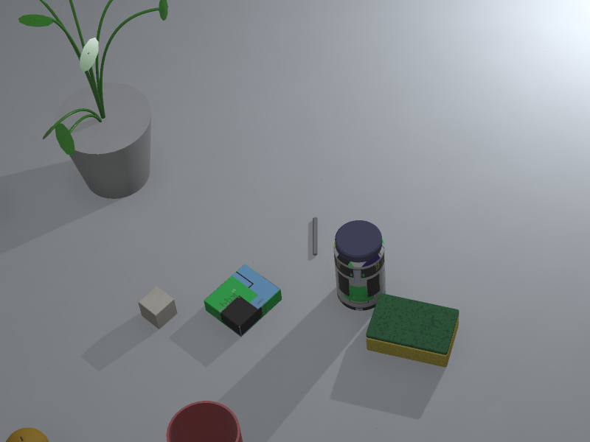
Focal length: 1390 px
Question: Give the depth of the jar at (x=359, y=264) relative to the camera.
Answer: 1.85 meters from the camera.

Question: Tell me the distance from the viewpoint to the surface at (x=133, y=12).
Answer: It's 2.35 meters away.

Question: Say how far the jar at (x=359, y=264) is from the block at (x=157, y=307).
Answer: 0.29 meters

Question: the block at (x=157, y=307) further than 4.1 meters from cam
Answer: Nope.

